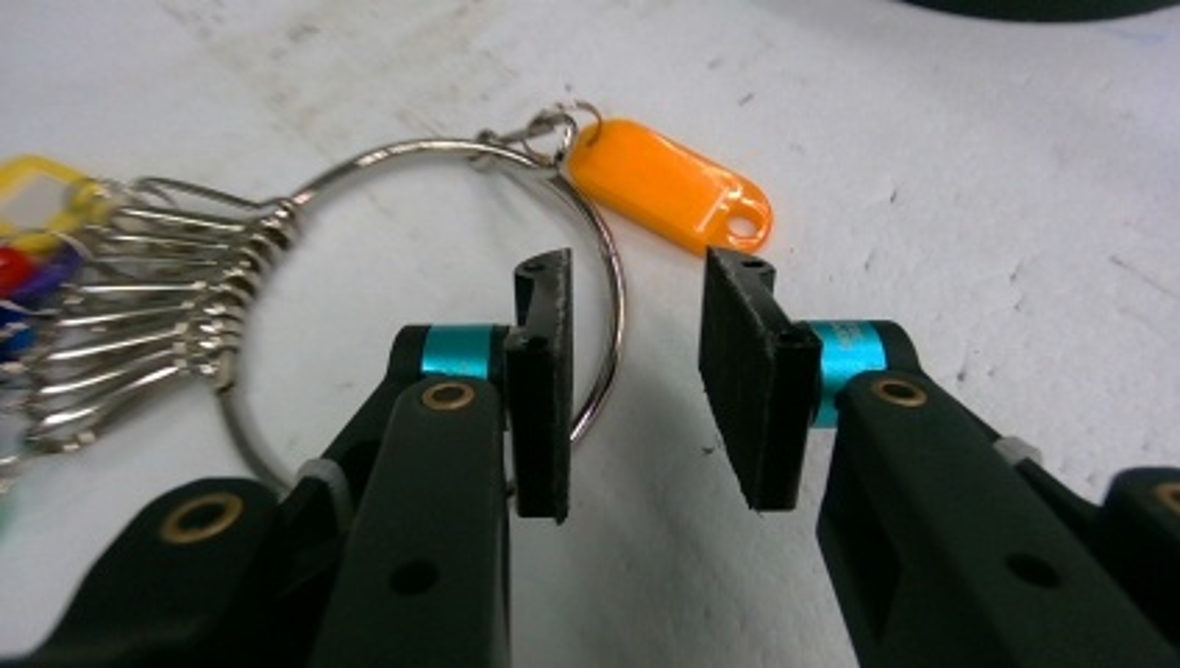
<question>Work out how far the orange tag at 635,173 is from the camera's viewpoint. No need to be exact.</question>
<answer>Roughly 5 in.</answer>
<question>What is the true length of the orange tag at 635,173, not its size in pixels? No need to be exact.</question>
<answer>It measures roughly 2 in.</answer>
